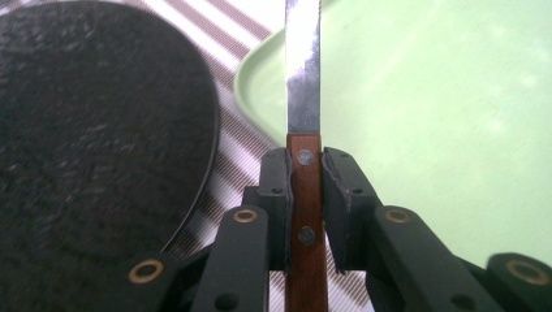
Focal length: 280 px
**Question:** distance camera the spot at (x=160, y=21)
Roughly is fine.
**Answer:** 7 inches

**Question:** At what distance from the camera does the brown riveted handle at pixel (x=303, y=215) appear? Roughly is fine.
**Answer:** 3 inches

**Question:** I want to know how far the steel blade at pixel (x=302, y=72) is from the camera. Roughly is fine.
**Answer:** 4 inches

**Question:** depth of the spot at (x=133, y=173)
Roughly is fine.
**Answer:** 6 inches

**Question:** Using depth, how far is the spot at (x=504, y=144) from the brown riveted handle at pixel (x=303, y=215)? Roughly is fine.
**Answer:** 6 inches

**Question:** I need to know if the spot at (x=448, y=89) is closer than 20 inches to the camera.
**Answer:** Yes

**Question:** From this vantage point, how far off is the spot at (x=41, y=18)? Roughly is fine.
**Answer:** 8 inches

**Question:** Pick the nearer of the spot at (x=115, y=187) and the spot at (x=458, y=56).
**Answer:** The spot at (x=115, y=187)

